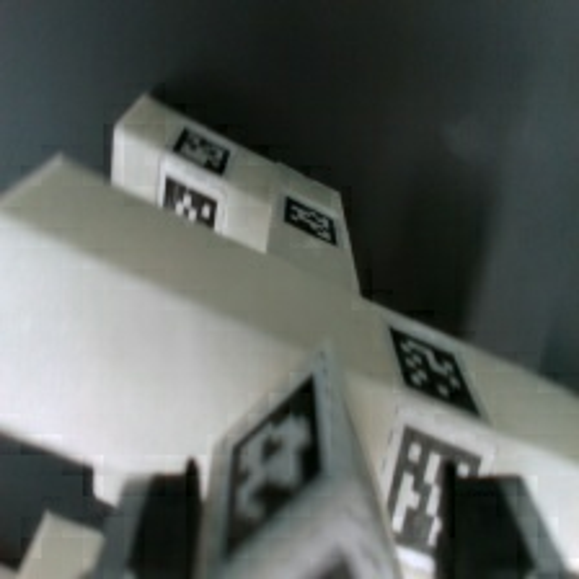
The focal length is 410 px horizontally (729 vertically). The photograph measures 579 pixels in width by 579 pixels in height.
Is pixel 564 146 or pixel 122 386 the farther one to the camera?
pixel 564 146

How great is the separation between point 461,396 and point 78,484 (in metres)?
0.201

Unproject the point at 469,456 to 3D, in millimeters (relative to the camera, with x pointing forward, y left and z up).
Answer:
(96, -41, -23)

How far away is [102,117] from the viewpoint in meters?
0.179

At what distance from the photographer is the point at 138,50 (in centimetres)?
17.3

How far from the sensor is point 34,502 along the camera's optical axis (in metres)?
0.222

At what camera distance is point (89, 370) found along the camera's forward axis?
0.301 feet

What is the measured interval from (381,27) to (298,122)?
4.1 cm

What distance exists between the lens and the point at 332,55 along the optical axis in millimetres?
174

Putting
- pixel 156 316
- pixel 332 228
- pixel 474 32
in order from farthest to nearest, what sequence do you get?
1. pixel 474 32
2. pixel 332 228
3. pixel 156 316

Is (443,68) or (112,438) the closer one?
(112,438)

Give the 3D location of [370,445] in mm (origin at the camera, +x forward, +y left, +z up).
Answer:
(98, -19, -22)

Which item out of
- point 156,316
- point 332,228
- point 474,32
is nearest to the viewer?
point 156,316

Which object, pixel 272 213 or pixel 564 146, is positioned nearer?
pixel 272 213

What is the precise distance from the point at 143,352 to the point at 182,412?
12 millimetres

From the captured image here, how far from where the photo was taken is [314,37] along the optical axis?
0.565ft

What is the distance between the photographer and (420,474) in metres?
0.101

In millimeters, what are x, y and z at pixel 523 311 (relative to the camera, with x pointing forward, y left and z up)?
(198, -111, -7)

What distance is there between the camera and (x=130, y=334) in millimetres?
90

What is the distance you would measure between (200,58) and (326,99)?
0.180ft

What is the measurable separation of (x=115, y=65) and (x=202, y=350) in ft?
0.383

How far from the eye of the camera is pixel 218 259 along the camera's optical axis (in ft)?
0.339

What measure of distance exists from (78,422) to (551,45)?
0.630 feet
